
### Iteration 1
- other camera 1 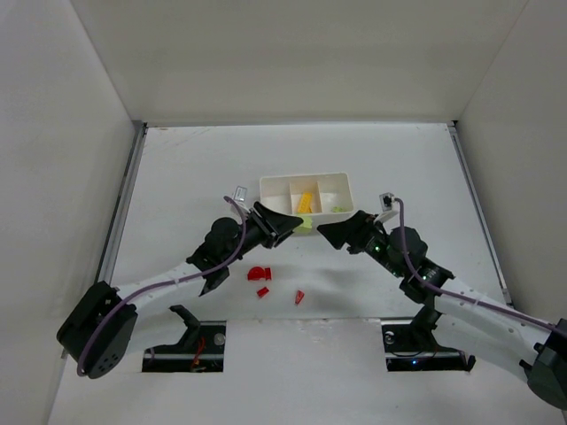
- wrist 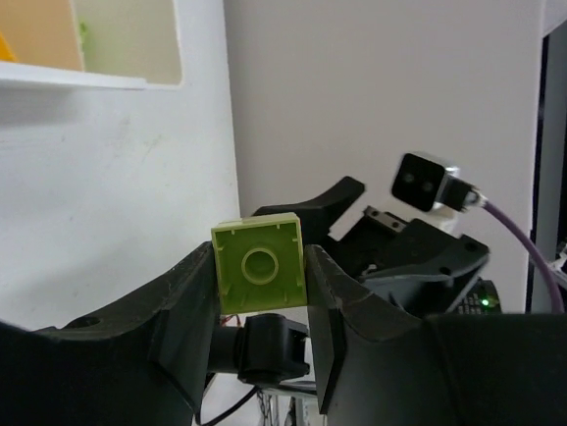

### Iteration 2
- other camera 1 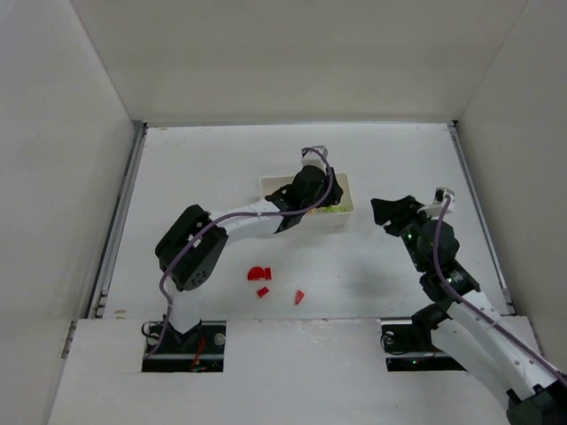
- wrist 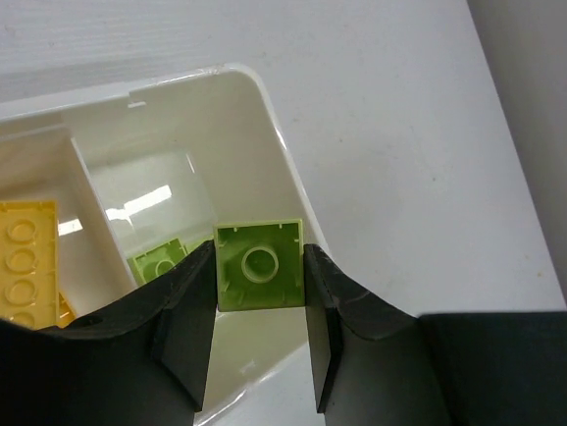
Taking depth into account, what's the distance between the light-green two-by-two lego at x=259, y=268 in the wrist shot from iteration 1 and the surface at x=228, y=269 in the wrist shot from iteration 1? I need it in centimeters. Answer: 1.1

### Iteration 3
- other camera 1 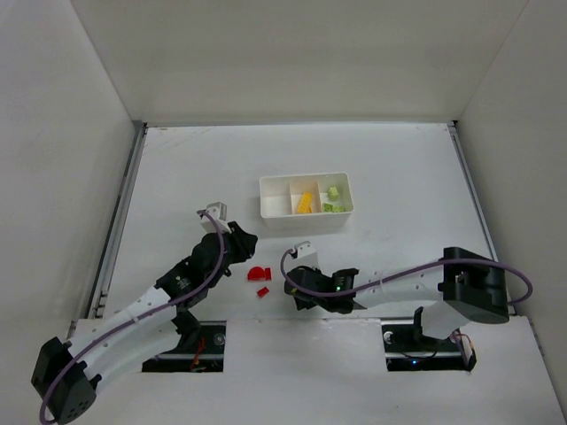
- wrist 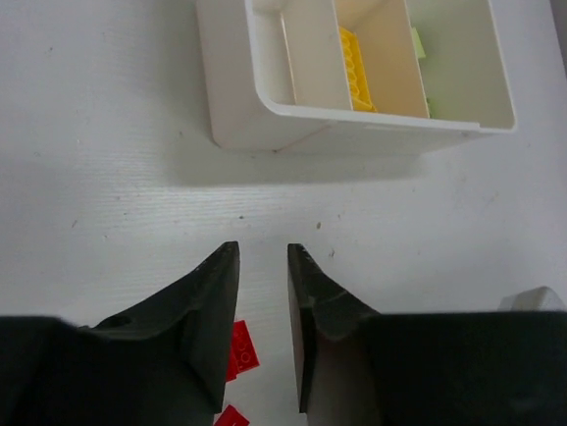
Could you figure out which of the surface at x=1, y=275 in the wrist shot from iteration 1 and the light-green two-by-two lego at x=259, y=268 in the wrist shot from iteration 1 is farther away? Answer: surface at x=1, y=275 in the wrist shot from iteration 1
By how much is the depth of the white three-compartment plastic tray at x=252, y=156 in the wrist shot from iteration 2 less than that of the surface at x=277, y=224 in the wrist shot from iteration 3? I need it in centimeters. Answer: 8.9
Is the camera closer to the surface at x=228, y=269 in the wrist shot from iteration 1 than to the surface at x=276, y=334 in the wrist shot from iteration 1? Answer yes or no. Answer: yes
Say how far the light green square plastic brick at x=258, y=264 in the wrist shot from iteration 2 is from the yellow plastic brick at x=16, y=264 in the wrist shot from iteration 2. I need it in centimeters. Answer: 13.0
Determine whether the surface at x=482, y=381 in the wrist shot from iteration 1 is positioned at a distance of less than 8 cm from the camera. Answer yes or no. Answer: yes
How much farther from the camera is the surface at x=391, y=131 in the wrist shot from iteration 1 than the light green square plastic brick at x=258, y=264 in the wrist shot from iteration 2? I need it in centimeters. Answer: 57.1
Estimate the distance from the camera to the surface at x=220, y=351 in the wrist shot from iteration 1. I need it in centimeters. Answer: 49.7
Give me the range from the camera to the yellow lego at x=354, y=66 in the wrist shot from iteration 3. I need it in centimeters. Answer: 33.7
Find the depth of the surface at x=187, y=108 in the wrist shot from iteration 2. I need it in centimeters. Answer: 20.0
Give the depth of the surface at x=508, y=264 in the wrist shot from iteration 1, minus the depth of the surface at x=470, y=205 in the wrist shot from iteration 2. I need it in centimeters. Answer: 32.3
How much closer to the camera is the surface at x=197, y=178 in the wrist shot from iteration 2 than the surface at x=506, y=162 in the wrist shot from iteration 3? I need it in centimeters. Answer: 23.3
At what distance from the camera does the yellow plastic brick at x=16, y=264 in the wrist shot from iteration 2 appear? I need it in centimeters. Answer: 18.6
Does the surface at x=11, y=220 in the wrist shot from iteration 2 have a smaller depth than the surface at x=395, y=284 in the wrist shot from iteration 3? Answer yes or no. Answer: yes
